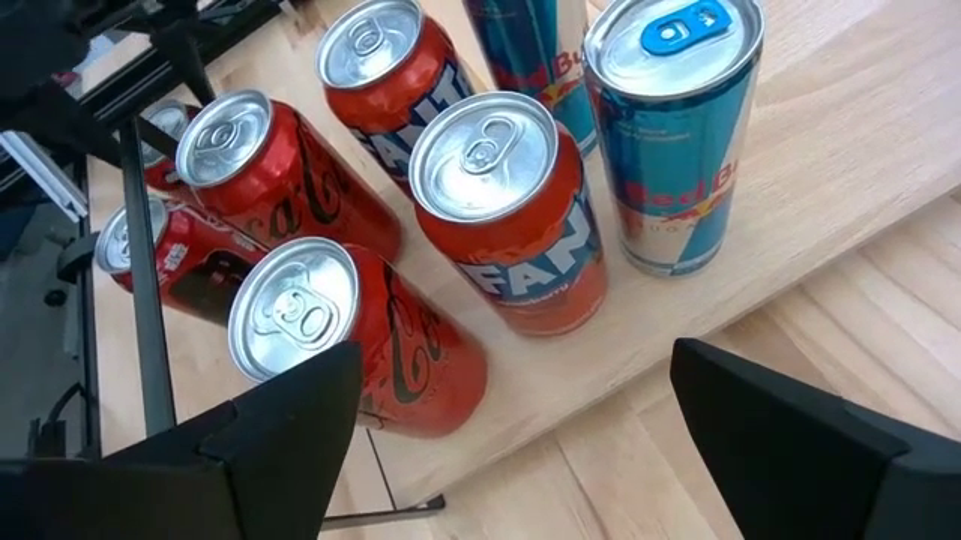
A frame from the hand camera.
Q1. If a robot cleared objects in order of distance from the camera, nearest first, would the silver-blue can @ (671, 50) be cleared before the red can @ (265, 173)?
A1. yes

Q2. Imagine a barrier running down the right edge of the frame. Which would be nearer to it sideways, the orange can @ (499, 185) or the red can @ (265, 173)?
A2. the orange can

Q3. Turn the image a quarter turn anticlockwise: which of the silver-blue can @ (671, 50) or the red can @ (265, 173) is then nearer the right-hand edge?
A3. the red can

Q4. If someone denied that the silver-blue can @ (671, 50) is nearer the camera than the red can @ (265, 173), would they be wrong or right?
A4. wrong

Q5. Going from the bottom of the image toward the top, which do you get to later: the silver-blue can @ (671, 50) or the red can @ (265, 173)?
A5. the silver-blue can

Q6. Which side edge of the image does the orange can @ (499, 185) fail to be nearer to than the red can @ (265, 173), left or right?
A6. left

